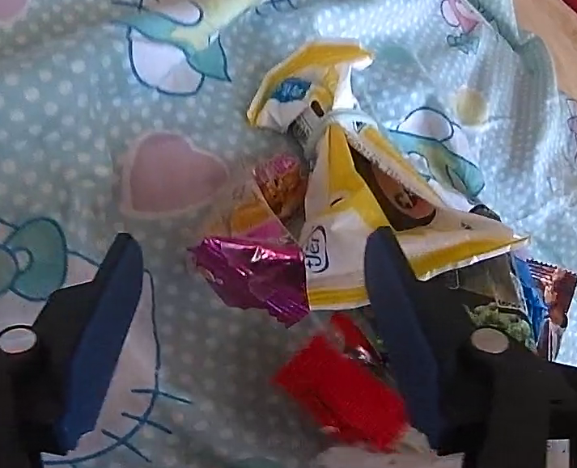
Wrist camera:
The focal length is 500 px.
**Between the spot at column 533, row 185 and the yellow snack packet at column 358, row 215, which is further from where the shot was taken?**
My answer is the spot at column 533, row 185.

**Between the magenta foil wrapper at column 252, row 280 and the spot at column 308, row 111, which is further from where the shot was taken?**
My answer is the spot at column 308, row 111.

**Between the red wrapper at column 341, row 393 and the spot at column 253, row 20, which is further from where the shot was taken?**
My answer is the spot at column 253, row 20.

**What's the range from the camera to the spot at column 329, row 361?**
Estimated at 0.143 m.

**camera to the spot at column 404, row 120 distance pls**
0.230 m.

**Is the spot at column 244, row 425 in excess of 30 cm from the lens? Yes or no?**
No

